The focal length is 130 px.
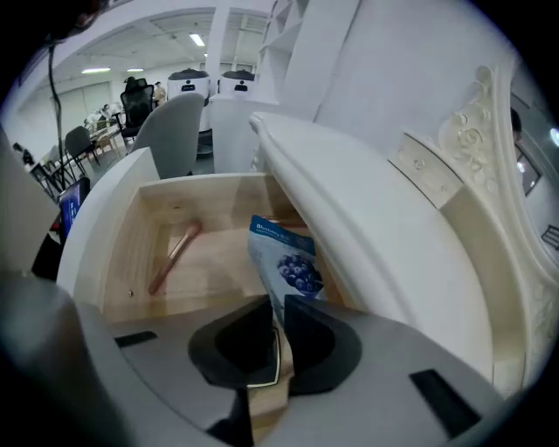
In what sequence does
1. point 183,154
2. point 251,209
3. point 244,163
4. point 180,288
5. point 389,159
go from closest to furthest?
point 180,288
point 251,209
point 389,159
point 183,154
point 244,163

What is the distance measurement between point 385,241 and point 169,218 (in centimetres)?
24.6

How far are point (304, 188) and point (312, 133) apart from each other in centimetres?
17.0

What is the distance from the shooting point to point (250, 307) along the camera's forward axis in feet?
0.259

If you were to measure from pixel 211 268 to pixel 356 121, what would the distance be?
2.392 feet

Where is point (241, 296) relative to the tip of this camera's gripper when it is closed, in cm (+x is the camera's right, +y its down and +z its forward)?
(-3.7, 3.0, 4.3)

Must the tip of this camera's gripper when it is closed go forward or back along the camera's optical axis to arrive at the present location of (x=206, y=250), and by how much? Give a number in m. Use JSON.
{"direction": "forward", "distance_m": 0.068}

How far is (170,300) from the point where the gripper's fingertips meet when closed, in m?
0.129

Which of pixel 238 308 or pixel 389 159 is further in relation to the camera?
pixel 389 159

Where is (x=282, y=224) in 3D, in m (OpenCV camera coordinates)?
(0.009, -0.007, 0.230)

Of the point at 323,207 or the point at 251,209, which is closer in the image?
the point at 323,207

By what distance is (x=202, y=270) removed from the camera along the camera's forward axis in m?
0.157

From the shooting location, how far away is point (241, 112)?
553 millimetres

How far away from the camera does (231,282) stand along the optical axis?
0.516ft

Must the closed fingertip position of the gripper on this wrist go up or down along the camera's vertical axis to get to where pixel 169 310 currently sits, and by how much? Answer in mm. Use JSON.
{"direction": "down", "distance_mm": 44}

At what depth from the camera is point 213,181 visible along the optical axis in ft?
0.517

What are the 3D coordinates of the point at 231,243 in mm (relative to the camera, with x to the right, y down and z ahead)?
(-68, 21, 191)

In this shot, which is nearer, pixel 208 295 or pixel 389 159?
pixel 208 295

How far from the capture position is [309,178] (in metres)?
0.078

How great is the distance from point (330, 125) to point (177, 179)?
777 millimetres

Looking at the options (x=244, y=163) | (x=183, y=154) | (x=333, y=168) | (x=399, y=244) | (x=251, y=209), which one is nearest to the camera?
(x=399, y=244)

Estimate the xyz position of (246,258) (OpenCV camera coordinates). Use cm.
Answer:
(-4.4, 4.2, 18.2)

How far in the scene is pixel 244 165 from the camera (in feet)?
2.700

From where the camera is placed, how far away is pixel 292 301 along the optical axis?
9.1cm

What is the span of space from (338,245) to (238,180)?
15.6 centimetres

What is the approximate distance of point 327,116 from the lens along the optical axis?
0.574 metres

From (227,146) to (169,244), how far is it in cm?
75.1
